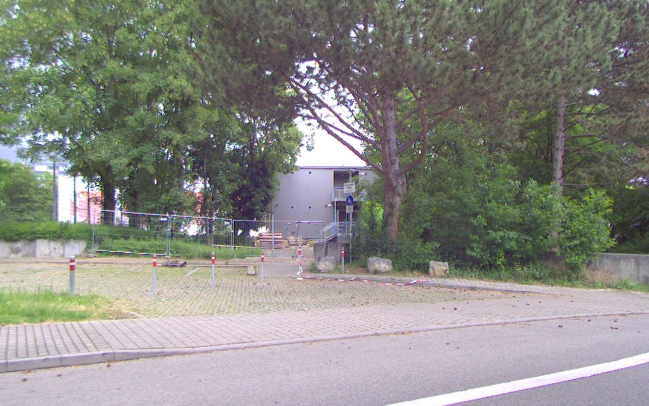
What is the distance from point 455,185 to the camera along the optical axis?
18.4 m

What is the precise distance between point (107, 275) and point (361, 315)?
8809mm

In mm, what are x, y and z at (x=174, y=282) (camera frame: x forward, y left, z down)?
(13041, 4034, 2051)

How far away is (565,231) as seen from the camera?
16.2 meters

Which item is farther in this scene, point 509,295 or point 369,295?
point 509,295

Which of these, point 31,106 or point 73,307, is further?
point 31,106

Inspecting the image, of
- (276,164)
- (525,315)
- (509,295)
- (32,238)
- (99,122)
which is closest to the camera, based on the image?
(525,315)

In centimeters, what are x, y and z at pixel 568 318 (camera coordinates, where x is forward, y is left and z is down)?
(980, -473, 217)

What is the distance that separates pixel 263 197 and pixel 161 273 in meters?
26.5

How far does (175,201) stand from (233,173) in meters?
14.4

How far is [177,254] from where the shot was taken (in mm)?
23366

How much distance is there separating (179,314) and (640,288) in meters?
13.3

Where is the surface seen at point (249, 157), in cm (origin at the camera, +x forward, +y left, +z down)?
(3974, 604, -351)

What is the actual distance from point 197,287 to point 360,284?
178 inches

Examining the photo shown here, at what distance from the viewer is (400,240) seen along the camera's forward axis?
59.8 feet

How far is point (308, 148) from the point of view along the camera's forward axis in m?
37.5

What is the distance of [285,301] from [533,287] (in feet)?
25.7

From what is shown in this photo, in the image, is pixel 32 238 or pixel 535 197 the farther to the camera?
pixel 32 238

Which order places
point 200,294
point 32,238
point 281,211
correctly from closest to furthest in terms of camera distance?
point 200,294
point 32,238
point 281,211

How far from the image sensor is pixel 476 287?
14717mm

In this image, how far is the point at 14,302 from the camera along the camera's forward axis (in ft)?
27.7

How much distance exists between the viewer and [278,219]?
49328mm

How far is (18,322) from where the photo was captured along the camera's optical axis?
291 inches
